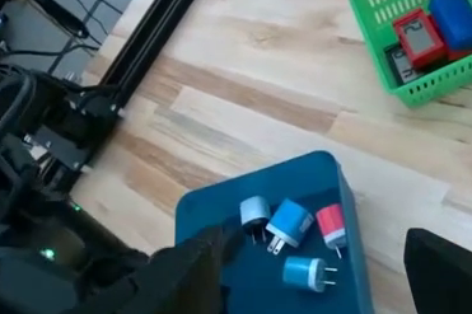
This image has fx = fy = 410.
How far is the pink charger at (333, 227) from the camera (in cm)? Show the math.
Real size: about 4.1 cm
Edge pixels: (327, 206), (340, 247)
Size in pixels = sqrt((340 - 327)^2 + (247 - 206)^2) = 43 px
Depth = focal length * real size / size in pixels = 410 * 4.1 / 43 = 39.1 cm
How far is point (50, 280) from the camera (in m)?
0.20
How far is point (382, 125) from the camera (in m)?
0.45
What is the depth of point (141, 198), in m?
0.58
